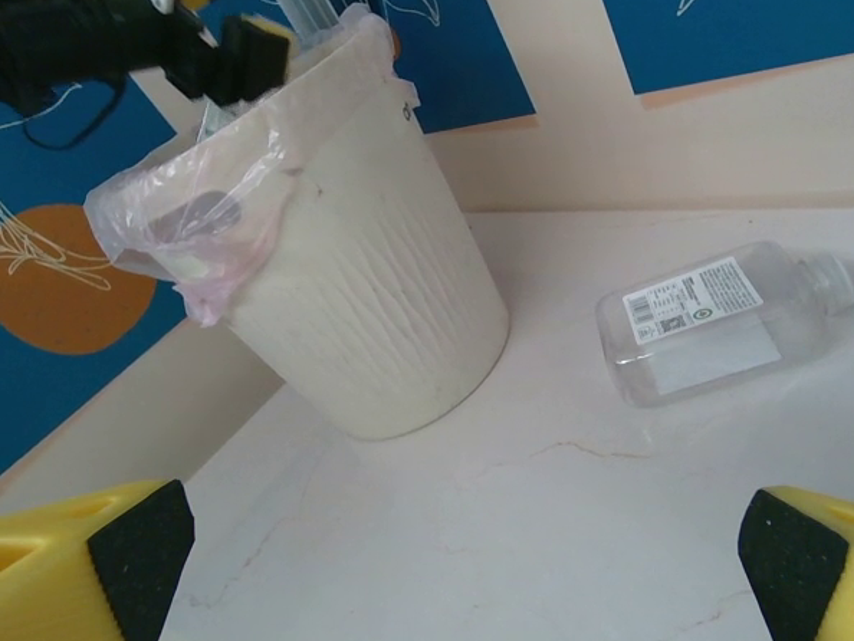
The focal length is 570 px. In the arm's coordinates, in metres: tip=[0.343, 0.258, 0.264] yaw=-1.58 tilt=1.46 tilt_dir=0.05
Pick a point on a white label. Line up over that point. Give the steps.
White label: at (716, 291)
Going straight down, the gripper lands: below the image
Offset right in the image ≈ 0.098 m
Offset up in the image ≈ 0.275 m
Image right, in the arm's axes = (cos(yaw), sin(yaw)) = (cos(-1.58), sin(-1.58)) = (-0.009, -1.000)
Image up, in the arm's axes = (-sin(yaw), cos(yaw)) = (1.000, -0.009)
Move = offset right · image right + offset up · image up = 0.098 · (-0.009, -1.000) + 0.275 · (1.000, -0.009) = (0.274, -0.100) m
New position = tip + move = (0.343, 0.258) + (0.274, -0.100) = (0.617, 0.158) m
Length of the move = √(0.274² + (-0.100)²) = 0.292 m
Lined up already (within 0.02 m)? 0.292 ≥ 0.02, so no
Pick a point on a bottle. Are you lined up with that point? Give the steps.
Bottle: at (739, 315)
Going straight down, the gripper lands: below the image
Offset right in the image ≈ 0.102 m
Offset up in the image ≈ 0.244 m
Image right, in the arm's axes = (cos(yaw), sin(yaw)) = (cos(-1.58), sin(-1.58)) = (-0.009, -1.000)
Image up, in the arm's axes = (-sin(yaw), cos(yaw)) = (1.000, -0.009)
Move = offset right · image right + offset up · image up = 0.102 · (-0.009, -1.000) + 0.244 · (1.000, -0.009) = (0.243, -0.104) m
New position = tip + move = (0.343, 0.258) + (0.243, -0.104) = (0.586, 0.154) m
Length of the move = √(0.243² + (-0.104)²) = 0.264 m
Lined up (within 0.02 m)? 0.264 ≥ 0.02, so no
